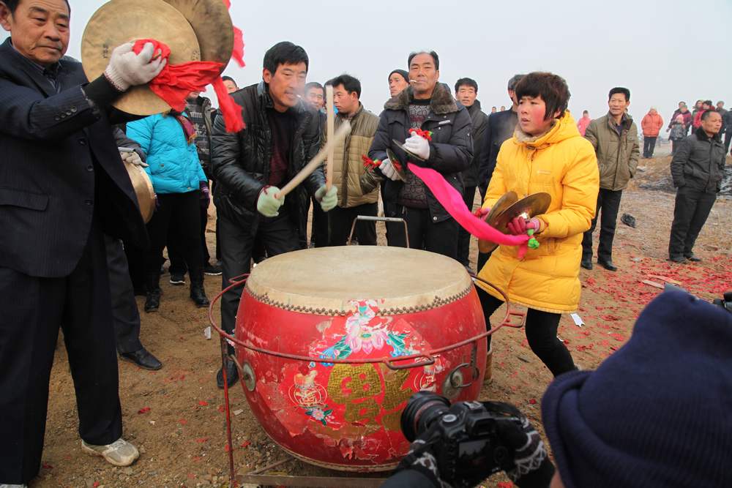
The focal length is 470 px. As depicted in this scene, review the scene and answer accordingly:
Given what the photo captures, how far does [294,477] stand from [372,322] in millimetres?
796

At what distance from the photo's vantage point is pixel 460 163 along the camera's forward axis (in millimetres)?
3404

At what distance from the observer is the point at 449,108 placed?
3.54m

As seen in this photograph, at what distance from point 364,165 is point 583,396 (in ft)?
12.0

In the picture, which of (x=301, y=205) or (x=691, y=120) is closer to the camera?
(x=301, y=205)

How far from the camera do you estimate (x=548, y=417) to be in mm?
849

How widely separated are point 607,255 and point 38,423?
20.3 feet

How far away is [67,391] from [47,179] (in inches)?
67.2

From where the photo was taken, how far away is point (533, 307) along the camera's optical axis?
2.47 meters

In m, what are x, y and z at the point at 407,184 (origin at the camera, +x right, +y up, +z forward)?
(0.33, 0.48, 3.76)

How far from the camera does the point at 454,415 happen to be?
3.37 ft

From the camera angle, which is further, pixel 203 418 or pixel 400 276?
pixel 203 418

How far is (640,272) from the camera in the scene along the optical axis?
6.14 m

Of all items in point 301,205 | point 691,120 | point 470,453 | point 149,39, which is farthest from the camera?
point 691,120

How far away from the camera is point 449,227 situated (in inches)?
141

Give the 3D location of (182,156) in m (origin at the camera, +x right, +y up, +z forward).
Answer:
(-1.57, 0.75, 4.05)

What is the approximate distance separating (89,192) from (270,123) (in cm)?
128

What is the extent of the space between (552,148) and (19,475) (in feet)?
9.51

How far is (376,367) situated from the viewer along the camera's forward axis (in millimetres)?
1731

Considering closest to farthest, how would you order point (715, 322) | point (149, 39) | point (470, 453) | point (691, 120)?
point (715, 322), point (470, 453), point (149, 39), point (691, 120)

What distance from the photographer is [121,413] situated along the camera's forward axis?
2.72 m

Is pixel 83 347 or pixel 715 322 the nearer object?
pixel 715 322

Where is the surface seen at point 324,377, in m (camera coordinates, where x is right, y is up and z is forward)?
(-0.15, -0.49, 1.74)
